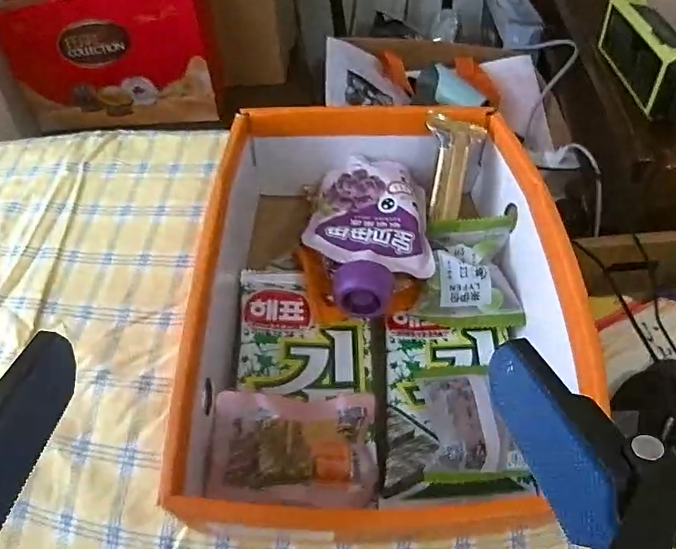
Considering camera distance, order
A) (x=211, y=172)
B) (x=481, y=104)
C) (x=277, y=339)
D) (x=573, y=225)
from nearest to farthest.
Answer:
(x=277, y=339) < (x=211, y=172) < (x=573, y=225) < (x=481, y=104)

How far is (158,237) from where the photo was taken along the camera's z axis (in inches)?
13.52

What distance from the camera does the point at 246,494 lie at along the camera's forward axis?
21.4 centimetres

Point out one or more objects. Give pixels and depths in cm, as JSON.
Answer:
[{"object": "orange box", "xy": [196, 303], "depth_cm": 22.0}, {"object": "gold pack", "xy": [451, 157], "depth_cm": 30.4}, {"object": "pink packet", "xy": [289, 440], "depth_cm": 22.9}, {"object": "purple spouted pouch", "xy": [368, 221], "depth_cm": 29.3}, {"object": "small green packet", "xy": [467, 268], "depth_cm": 28.0}, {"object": "yellow checked cloth", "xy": [69, 237], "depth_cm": 34.3}]

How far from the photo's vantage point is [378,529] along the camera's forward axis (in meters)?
0.167

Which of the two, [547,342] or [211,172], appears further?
[211,172]

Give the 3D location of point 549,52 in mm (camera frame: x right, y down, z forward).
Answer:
(373, -360, 742)

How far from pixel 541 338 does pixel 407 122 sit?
159 millimetres

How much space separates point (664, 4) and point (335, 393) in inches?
30.77

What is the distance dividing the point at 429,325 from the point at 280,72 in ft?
1.940

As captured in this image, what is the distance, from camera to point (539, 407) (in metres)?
0.089

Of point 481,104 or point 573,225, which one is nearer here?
point 573,225

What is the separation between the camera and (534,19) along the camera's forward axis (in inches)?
30.29

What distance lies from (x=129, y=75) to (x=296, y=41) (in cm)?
36.1

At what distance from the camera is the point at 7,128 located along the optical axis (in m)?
0.556

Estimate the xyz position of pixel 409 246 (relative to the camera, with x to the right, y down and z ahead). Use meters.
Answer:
(0.041, -0.015, 0.284)

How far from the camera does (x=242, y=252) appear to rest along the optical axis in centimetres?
30.8

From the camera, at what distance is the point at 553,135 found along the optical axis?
27.32 inches
